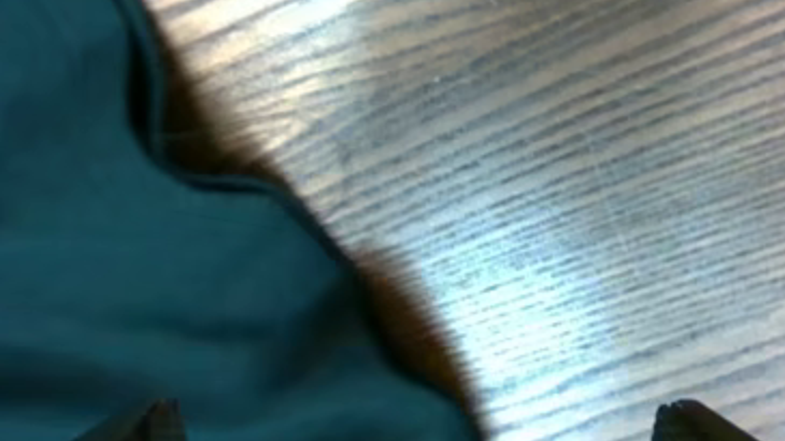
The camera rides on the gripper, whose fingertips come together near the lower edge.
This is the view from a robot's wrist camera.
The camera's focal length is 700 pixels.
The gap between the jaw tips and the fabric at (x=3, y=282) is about 152 mm.
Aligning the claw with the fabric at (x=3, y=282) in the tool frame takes 116 mm left and 36 mm down.
